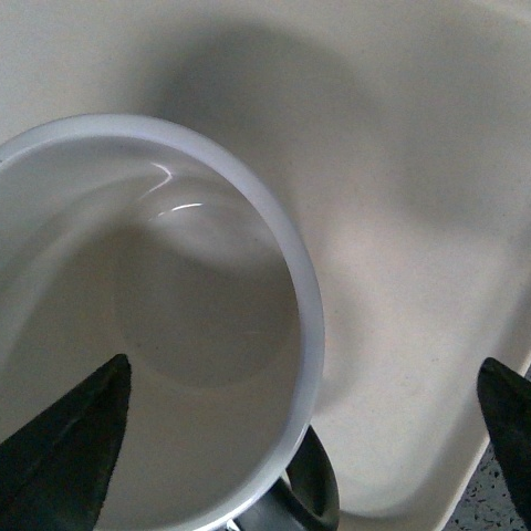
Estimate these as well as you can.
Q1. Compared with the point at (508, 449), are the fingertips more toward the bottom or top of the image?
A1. The fingertips are closer to the top edge than the point at (508, 449).

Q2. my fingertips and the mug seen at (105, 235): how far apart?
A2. The fingertips are 9.5 cm from the mug seen at (105, 235).

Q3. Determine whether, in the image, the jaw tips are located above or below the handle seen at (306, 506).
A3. The jaw tips appear above the handle seen at (306, 506) in the image.

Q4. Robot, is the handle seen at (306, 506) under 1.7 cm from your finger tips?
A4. nope

